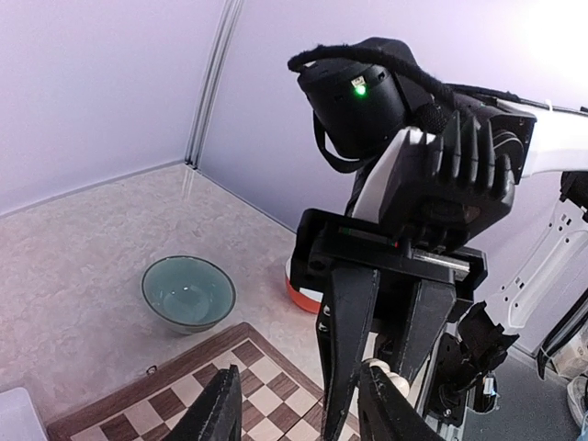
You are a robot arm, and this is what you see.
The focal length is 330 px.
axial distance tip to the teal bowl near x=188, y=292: 271mm.
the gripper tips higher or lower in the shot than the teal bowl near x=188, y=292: Lower.
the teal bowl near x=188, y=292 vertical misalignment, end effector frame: Down 184mm.
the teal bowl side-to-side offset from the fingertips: Left 144mm.
